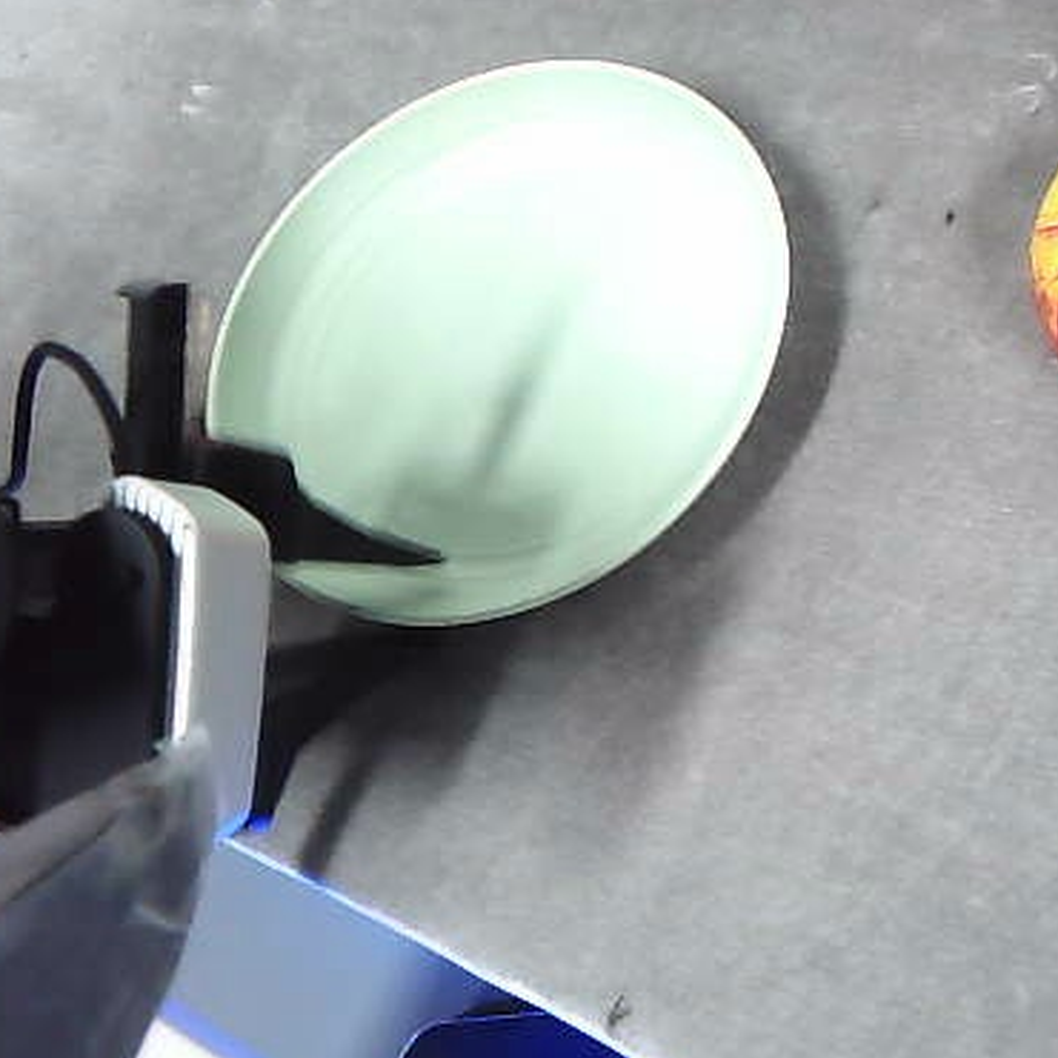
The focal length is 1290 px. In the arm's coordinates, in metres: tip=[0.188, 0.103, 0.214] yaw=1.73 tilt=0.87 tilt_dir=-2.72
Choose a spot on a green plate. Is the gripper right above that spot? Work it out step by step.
Green plate: pixel (561, 281)
Going straight down, the gripper lands at: (912, 1007)
Error right in the image ~ -0.098 m
Error up in the image ~ 0.230 m
Image right, in the arm's axes = (cos(yaw), sin(yaw)) = (cos(1.73), sin(1.73)) = (-0.159, 0.987)
Image up, in the arm's axes = (-sin(yaw), cos(yaw)) = (-0.987, -0.159)
Move = error right * image right + error up * image up = -0.098 * (-0.159, 0.987) + 0.230 * (-0.987, -0.159) = (-0.211, -0.133) m
Target = tip + move = (0.188, 0.103) + (-0.211, -0.133) = (-0.023, -0.030) m
Distance to move = sqrt((-0.211)**2 + (-0.133)**2) = 0.249 m
Lined up (within 0.02 m)? 0.249 >= 0.02, so no
